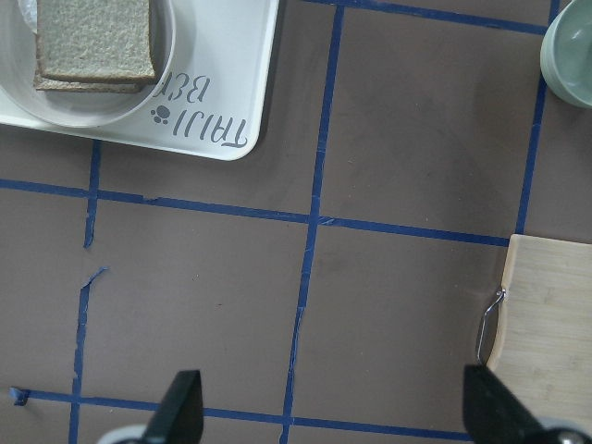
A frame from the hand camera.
(1) Is the bread seen at (93, 41) at a distance of less than 830 mm from the tips of the gripper fingers? Return a boolean.
Solution: True
